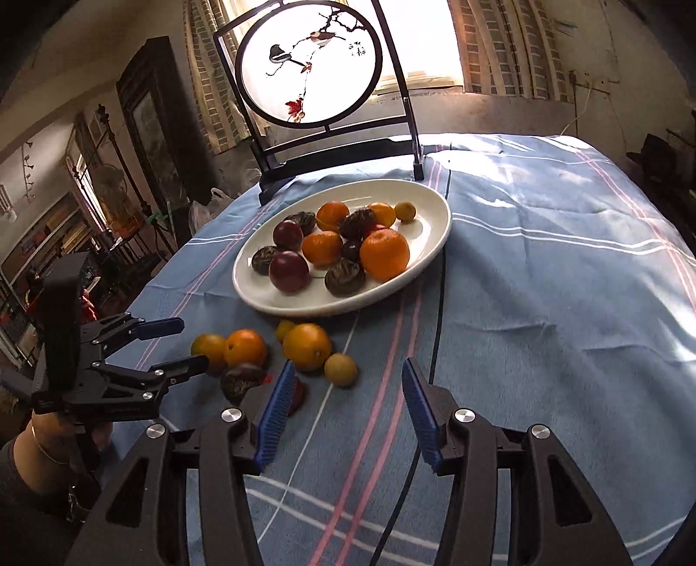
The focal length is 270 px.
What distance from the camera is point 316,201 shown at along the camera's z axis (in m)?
0.385

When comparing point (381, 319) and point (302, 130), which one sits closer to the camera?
point (381, 319)

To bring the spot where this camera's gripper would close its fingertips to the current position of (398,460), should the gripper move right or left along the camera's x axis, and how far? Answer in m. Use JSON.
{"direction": "right", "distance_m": 0.028}

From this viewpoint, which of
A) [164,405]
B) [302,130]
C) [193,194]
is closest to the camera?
[164,405]

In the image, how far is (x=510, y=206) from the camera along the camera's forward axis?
0.965 ft

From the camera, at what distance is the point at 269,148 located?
1.728 ft

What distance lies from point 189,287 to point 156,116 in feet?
5.181

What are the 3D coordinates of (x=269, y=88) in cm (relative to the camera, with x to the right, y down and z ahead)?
(-16.6, -42.8, 40.9)

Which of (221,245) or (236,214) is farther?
(236,214)

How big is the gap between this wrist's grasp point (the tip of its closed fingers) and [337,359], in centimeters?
5.4

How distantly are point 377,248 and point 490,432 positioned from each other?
0.604ft

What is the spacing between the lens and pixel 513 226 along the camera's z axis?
10.35 inches

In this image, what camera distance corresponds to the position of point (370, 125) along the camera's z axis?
440 mm

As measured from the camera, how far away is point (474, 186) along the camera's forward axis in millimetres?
356

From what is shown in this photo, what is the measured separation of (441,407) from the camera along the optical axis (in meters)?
0.082

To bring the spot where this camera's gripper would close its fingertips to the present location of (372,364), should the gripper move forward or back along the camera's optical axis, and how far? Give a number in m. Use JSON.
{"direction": "forward", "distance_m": 0.066}

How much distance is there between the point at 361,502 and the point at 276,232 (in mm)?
295

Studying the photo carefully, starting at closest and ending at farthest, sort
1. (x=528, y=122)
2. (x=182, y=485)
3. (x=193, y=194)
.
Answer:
1. (x=182, y=485)
2. (x=528, y=122)
3. (x=193, y=194)

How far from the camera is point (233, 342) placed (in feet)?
0.658

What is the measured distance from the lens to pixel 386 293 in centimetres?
20.7

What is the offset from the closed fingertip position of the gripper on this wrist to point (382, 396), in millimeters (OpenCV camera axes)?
(21, 31, 44)

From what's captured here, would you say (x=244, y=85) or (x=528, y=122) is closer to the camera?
(x=244, y=85)

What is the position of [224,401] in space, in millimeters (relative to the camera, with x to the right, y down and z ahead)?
(-109, 91, 202)

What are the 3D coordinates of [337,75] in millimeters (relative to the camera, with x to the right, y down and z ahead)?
(-24, -424, 384)

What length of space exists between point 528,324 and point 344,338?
0.480 ft

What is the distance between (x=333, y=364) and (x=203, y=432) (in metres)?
0.122

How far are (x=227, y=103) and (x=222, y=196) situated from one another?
498mm
